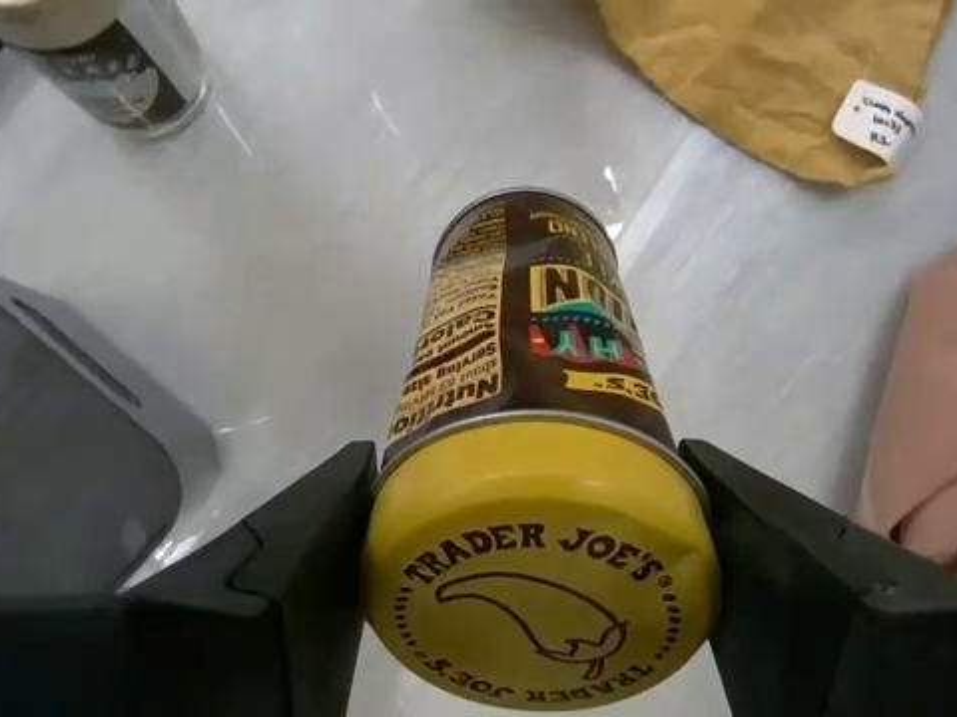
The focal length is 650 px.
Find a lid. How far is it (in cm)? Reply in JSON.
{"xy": [541, 558], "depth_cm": 7.7}
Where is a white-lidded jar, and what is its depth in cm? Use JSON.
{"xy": [112, 48], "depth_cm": 22.0}
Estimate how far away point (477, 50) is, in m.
0.309
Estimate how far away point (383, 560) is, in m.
0.080
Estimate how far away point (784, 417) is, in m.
0.322
